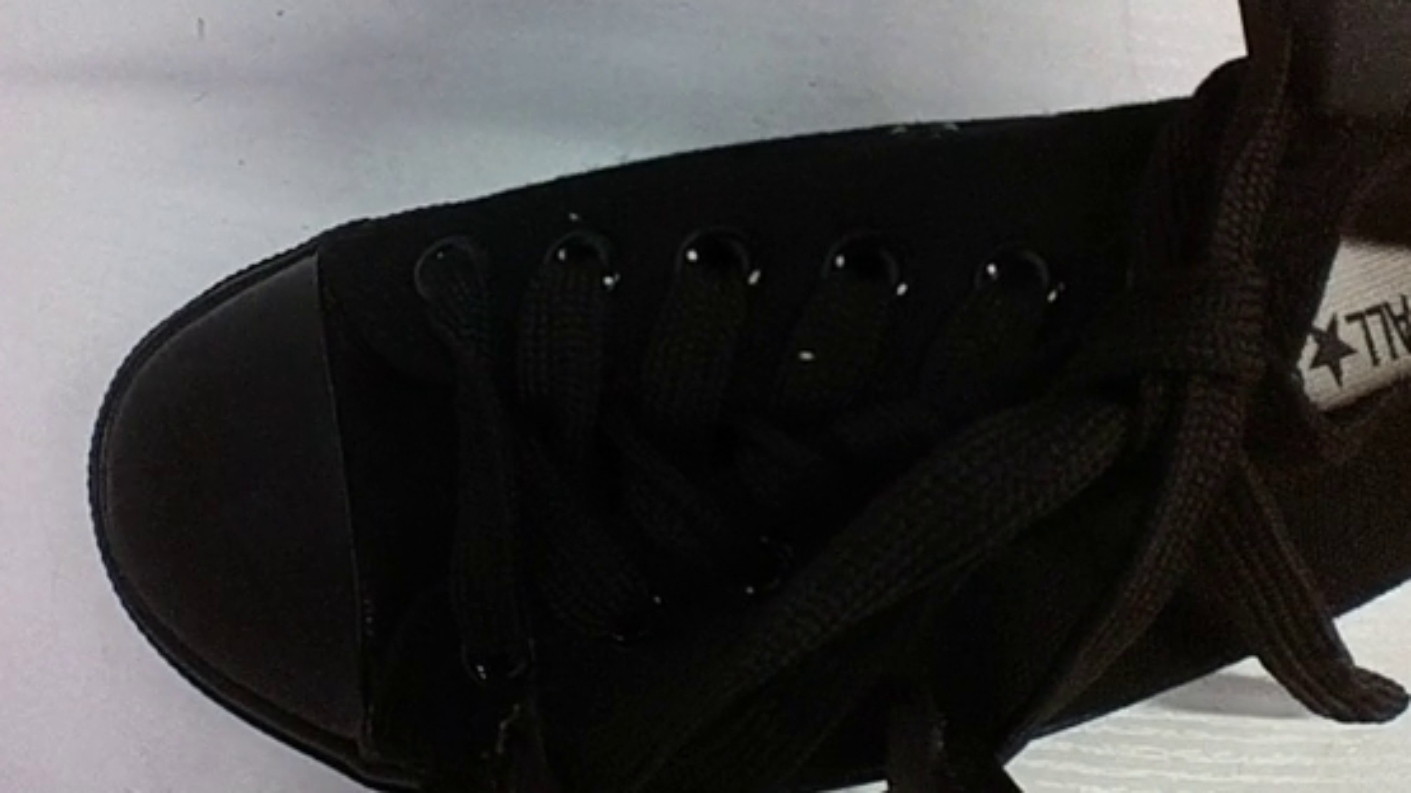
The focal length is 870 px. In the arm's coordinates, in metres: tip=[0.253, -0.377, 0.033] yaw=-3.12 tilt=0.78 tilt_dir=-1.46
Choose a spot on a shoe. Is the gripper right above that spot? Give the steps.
Shoe: pixel (242, 474)
Spot straight below the gripper: (731, 716)
Gap right in the picture: about -0.063 m
Gap up in the picture: about 0.027 m
Picture right, in the arm's axes = (cos(yaw), sin(yaw)) = (cos(-3.12), sin(-3.12)) = (-1.000, -0.022)
Picture up, in the arm's axes = (-sin(yaw), cos(yaw)) = (0.022, -1.000)
Move = gap right * picture right + gap up * picture up = -0.063 * (-1.000, -0.022) + 0.027 * (0.022, -1.000) = (0.064, -0.026) m
Goal = tip + move = (0.253, -0.377) + (0.064, -0.026) = (0.317, -0.403) m
Distance to move = sqrt(0.064^2 + (-0.026)^2) = 0.069 m
Lined up (within 0.02 m)? 0.069 >= 0.02, so no
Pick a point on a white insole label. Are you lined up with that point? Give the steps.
White insole label: pixel (1399, 321)
Spot straight below the gripper: (731, 716)
Gap right in the picture: about 0.092 m
Gap up in the picture: about 0.043 m
Picture right, in the arm's axes = (cos(yaw), sin(yaw)) = (cos(-3.12), sin(-3.12)) = (-1.000, -0.022)
Picture up, in the arm's axes = (-sin(yaw), cos(yaw)) = (0.022, -1.000)
Move = gap right * picture right + gap up * picture up = 0.092 * (-1.000, -0.022) + 0.043 * (0.022, -1.000) = (-0.091, -0.045) m
Goal = tip + move = (0.253, -0.377) + (-0.091, -0.045) = (0.162, -0.422) m
Distance to move = sqrt((-0.091)^2 + (-0.045)^2) = 0.102 m
Lined up (within 0.02 m)? 0.102 >= 0.02, so no
